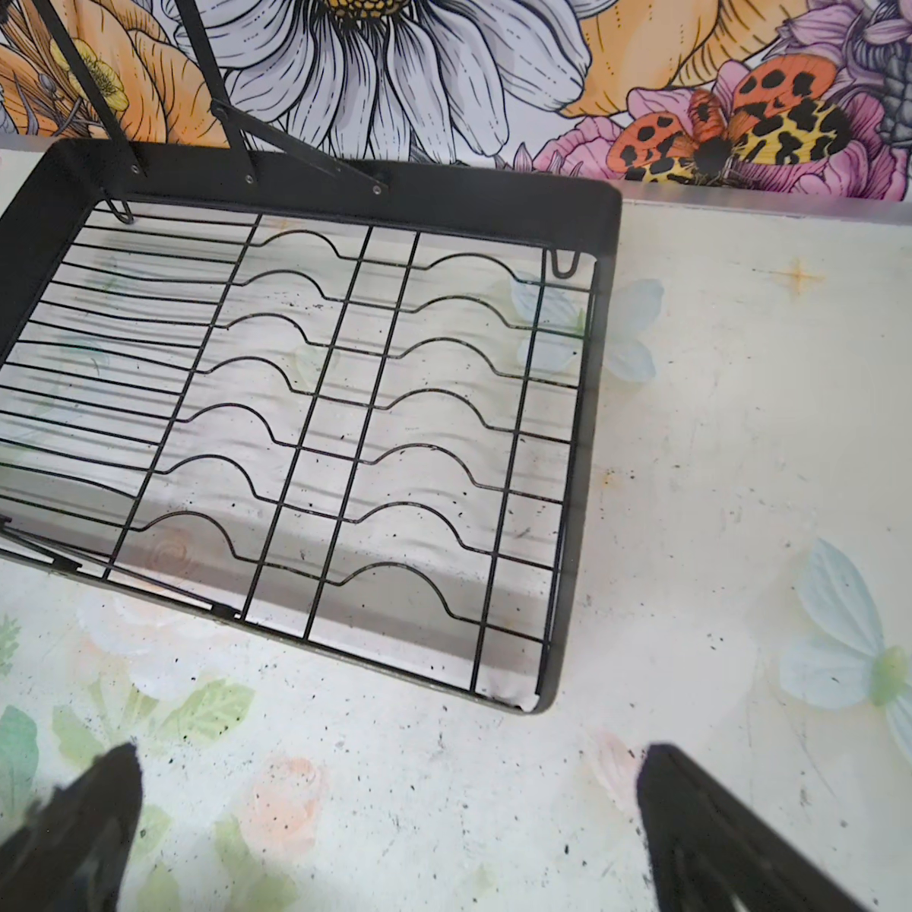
Prompt: With 12 o'clock as straight ahead, which is closer to the direction of the dish rack at (216,400) for a viewer in front of the camera looking back at it: 3 o'clock or 9 o'clock?
Response: 3 o'clock

Prompt: To centre the dish rack at (216,400) in a zoomed-in view, which direction should the image itself be dragged, left or right?
Response: right

